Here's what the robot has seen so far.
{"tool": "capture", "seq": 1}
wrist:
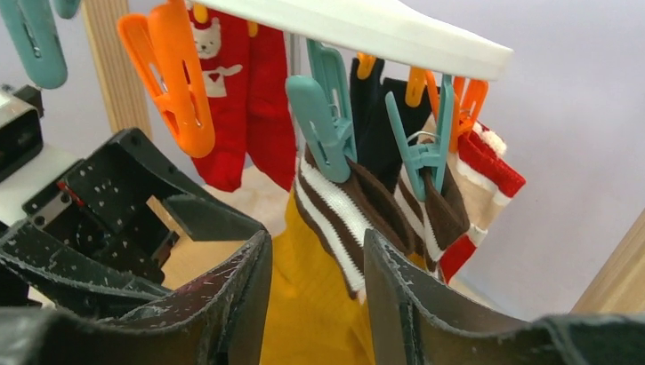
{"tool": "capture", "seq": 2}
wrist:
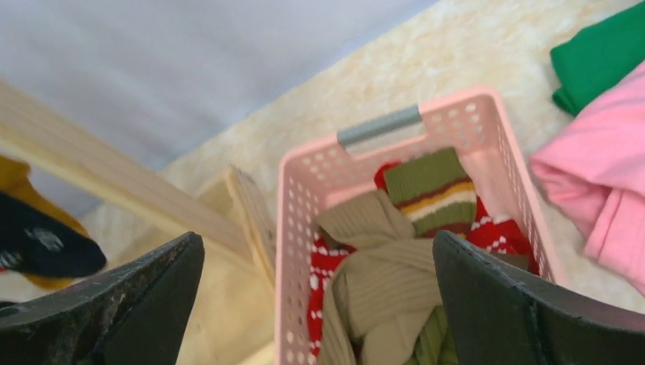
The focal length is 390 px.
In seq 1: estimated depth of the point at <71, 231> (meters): 0.246
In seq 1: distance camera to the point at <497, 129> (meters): 0.518
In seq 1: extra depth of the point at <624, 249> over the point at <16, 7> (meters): 0.038
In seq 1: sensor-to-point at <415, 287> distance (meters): 0.090
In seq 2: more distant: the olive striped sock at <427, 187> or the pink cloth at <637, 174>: olive striped sock
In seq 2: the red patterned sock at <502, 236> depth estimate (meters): 0.314
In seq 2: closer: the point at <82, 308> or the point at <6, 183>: point at <82, 308>
